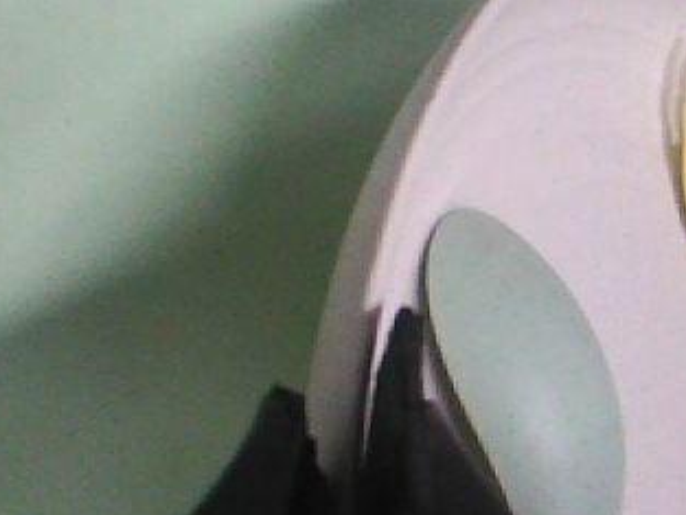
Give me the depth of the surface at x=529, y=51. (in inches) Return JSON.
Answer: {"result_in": 8}
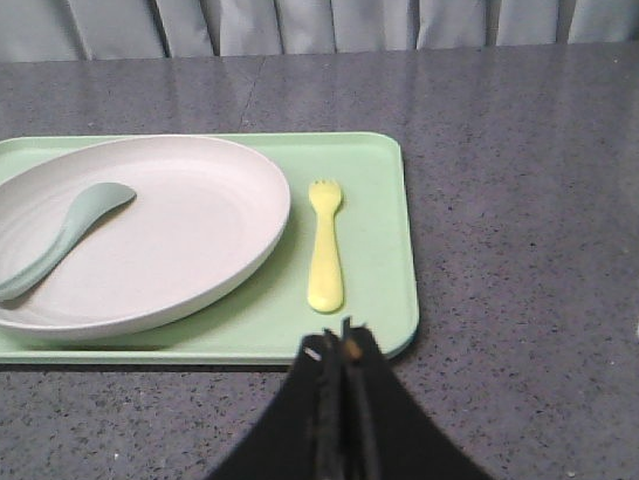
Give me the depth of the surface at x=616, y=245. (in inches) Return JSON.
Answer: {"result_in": 15}
